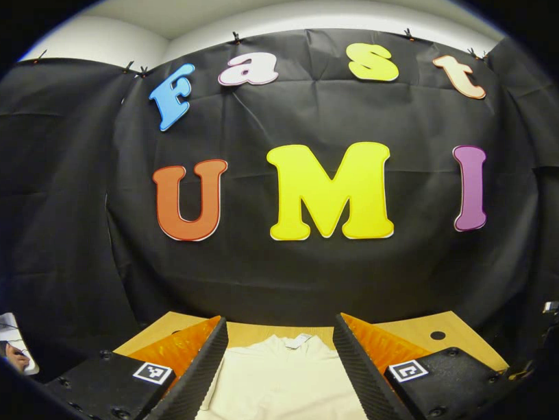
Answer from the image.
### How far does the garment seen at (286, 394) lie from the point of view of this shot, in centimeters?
29.1 centimeters.

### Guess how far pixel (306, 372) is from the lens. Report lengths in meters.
0.373 meters.

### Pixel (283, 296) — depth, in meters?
0.615 meters.

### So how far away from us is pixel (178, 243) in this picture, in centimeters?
68.9 centimeters.

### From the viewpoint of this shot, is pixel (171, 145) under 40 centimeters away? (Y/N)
N.

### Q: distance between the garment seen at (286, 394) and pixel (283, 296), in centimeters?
34.7 centimeters.

